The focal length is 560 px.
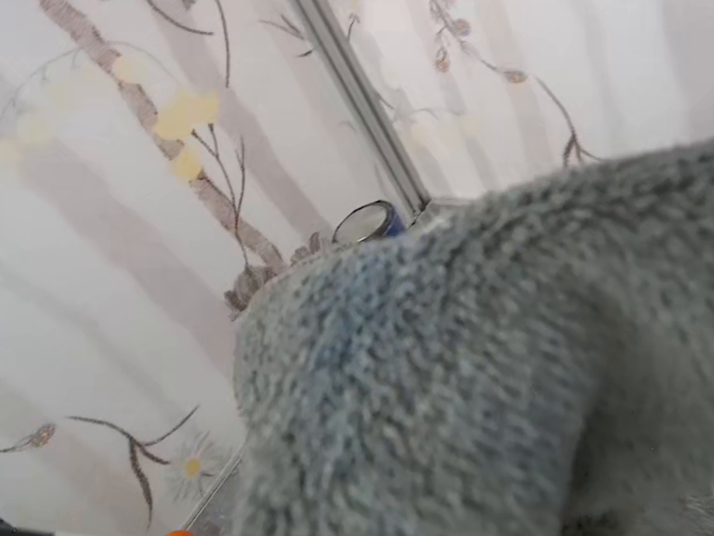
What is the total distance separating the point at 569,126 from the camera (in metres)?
0.629

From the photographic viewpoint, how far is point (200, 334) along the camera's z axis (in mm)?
720

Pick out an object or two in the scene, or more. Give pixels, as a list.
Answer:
- grey cloth [498,383]

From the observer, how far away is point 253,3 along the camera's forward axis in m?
0.698

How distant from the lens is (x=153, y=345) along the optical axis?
0.683m

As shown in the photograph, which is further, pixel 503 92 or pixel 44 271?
pixel 503 92

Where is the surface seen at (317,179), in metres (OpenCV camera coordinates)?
(-0.056, -0.122, 0.799)

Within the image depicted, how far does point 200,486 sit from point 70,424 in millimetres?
191

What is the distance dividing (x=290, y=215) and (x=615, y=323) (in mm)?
739

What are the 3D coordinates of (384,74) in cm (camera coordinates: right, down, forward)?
(3.9, -25.4, 76.0)

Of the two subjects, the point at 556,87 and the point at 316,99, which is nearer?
the point at 556,87

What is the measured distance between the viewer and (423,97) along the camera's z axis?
2.438 ft

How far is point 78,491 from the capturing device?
65.3 centimetres

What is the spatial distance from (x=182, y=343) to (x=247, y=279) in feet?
0.369

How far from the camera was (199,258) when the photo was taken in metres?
0.705

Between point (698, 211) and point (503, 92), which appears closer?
point (698, 211)

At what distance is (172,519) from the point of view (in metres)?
0.729

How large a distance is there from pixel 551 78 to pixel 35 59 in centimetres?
55.0
